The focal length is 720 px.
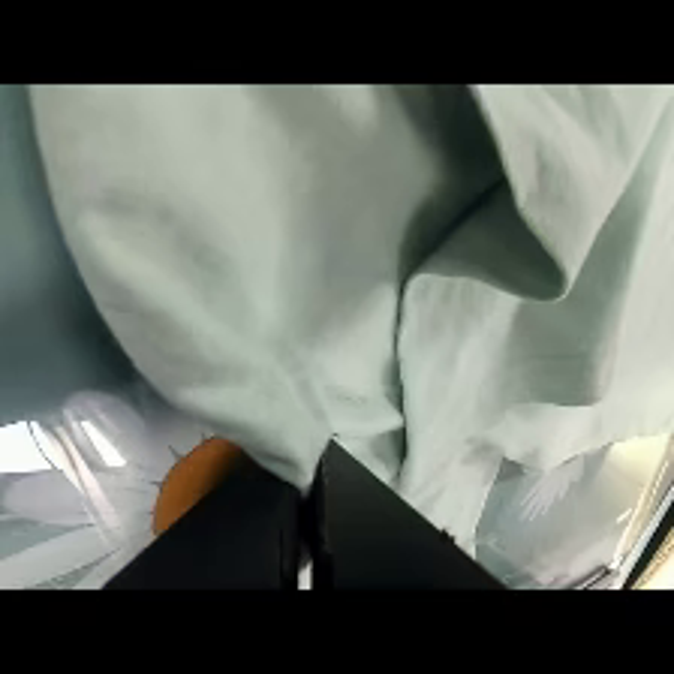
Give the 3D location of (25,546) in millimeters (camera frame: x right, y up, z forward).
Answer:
(-63, -43, 158)

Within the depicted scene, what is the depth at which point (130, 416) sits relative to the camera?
0.534 ft

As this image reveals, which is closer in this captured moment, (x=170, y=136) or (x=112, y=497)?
(x=170, y=136)

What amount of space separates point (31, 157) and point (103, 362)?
1.82 inches

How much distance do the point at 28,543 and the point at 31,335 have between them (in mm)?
53

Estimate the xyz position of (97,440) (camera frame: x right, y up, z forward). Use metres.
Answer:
(-0.047, -0.020, 0.159)

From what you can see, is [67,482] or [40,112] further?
[67,482]

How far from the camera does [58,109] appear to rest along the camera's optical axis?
0.113 m

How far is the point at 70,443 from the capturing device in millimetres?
153

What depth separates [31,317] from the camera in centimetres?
13.1

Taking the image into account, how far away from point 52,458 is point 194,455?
1.57 inches

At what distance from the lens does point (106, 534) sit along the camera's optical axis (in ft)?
0.577

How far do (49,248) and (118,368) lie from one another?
3.4 centimetres

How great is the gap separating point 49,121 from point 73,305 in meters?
0.036

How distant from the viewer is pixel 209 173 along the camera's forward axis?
0.136 meters

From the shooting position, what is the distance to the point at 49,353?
0.453 feet

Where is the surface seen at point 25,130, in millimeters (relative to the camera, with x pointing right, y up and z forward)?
(-46, 35, 114)

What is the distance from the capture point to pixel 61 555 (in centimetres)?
16.8

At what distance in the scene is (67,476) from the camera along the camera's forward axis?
15.7 centimetres

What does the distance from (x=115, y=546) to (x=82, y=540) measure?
12 mm

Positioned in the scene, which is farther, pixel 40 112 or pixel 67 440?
pixel 67 440
